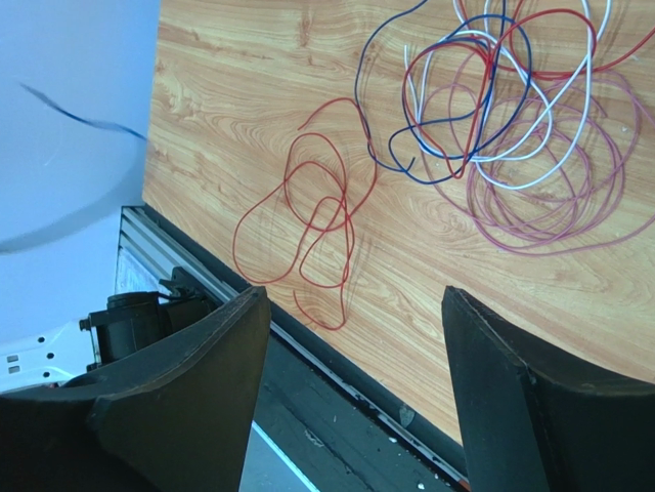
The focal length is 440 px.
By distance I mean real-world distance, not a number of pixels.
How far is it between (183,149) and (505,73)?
45.7cm

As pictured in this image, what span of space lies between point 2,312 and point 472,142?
2.568 ft

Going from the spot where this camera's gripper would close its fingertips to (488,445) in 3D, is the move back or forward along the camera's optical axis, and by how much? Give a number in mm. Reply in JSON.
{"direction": "back", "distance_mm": 56}

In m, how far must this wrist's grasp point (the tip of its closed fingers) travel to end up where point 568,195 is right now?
0.197

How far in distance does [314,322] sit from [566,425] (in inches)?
15.99

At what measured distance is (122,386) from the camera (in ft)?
0.229

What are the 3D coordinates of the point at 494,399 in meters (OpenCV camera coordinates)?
(0.034, 0.031, 0.088)

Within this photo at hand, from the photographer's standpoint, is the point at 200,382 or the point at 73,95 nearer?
the point at 200,382

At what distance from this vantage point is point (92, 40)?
0.636m

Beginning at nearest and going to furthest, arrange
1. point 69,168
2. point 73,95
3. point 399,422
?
point 399,422
point 73,95
point 69,168

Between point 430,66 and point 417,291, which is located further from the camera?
point 417,291

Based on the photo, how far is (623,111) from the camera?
0.247m

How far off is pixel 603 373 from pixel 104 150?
772mm

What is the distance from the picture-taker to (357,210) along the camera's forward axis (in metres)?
0.402

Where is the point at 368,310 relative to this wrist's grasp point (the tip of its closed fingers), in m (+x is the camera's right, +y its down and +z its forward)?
(0.030, 0.042, 0.253)

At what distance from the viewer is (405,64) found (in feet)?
1.145

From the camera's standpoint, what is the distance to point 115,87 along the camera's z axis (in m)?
0.677

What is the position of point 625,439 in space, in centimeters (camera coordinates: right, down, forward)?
(3.5, 2.3, 4.9)

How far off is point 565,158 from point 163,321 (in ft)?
1.463

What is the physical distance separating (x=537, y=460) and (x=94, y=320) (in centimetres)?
48.9

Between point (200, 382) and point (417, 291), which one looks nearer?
point (200, 382)

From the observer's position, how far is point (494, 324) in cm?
10.2

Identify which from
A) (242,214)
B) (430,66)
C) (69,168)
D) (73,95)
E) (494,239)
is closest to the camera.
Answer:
(494,239)

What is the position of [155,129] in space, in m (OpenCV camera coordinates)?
(-0.257, -0.175, 0.676)

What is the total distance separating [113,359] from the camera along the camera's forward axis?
0.473m

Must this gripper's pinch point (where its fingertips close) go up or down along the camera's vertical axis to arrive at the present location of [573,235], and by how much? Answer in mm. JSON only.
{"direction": "up", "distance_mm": 23}

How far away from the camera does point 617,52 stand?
0.246m
